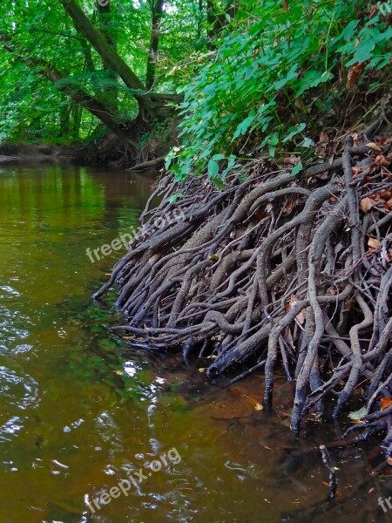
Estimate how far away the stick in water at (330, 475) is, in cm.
216.0
